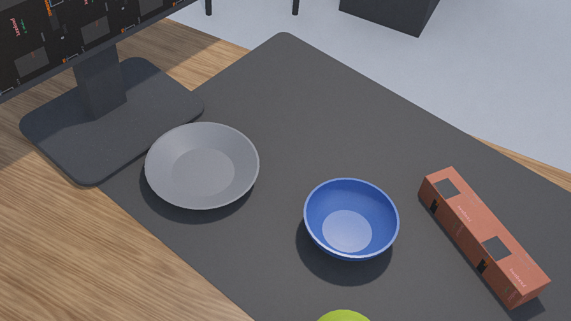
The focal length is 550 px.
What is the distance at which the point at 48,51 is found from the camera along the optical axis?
0.633 metres

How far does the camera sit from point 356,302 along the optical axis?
632mm

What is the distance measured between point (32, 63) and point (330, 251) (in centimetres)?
40.4

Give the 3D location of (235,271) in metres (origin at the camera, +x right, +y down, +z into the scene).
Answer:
(-0.059, 0.132, 0.646)

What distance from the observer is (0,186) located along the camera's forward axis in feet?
2.302

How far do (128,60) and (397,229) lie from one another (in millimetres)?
495

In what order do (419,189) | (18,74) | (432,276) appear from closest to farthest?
(18,74) < (432,276) < (419,189)

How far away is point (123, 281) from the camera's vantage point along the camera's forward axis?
2.063 ft

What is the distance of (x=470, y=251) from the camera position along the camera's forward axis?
673 mm

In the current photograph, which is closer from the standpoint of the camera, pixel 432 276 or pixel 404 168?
pixel 432 276

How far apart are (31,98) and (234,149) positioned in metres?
0.317

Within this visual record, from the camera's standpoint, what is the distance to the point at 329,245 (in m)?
0.673

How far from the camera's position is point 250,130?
0.794 meters

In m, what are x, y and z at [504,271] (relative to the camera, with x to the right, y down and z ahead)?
(0.252, 0.128, 0.628)

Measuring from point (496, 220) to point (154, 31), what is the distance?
61.9cm

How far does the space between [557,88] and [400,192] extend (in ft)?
5.906

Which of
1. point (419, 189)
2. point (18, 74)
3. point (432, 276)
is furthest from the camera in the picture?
point (419, 189)

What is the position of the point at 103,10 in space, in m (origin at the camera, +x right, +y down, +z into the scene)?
(-0.220, -0.182, 0.662)

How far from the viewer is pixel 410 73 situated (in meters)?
2.224

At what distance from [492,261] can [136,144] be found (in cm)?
48.1

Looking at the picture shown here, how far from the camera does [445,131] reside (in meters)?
0.823

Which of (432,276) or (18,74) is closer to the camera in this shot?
(18,74)

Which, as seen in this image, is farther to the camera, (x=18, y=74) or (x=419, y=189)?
(x=419, y=189)
